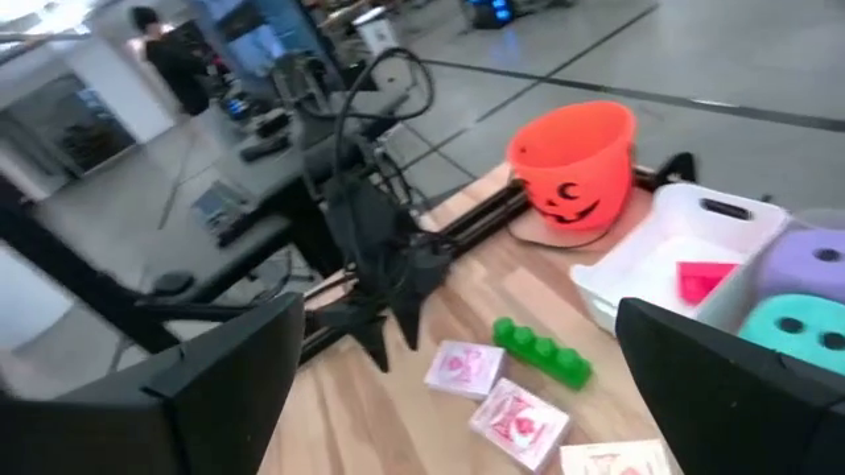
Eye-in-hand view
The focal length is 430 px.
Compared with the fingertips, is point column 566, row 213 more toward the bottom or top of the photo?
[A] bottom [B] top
B
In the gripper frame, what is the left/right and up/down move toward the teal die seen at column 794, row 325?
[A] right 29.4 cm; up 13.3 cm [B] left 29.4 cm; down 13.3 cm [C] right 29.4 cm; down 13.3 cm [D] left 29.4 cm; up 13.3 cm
C
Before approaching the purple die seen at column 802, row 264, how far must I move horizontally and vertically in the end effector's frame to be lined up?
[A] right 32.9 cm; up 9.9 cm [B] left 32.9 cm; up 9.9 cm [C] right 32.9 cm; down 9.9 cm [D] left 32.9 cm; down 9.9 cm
C
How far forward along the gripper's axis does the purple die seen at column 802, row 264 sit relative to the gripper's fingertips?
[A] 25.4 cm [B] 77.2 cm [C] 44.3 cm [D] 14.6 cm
A
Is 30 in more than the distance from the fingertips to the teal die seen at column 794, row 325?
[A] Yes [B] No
A
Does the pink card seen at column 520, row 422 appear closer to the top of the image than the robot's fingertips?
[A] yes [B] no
B
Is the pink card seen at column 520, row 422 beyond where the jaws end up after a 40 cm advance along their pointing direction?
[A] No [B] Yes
A
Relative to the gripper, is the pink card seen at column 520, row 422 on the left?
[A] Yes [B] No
B
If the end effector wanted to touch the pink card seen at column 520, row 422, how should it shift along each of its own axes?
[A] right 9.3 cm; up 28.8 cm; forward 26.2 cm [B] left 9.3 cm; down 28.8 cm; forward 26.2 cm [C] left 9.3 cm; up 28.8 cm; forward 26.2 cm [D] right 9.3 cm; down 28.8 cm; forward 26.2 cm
D
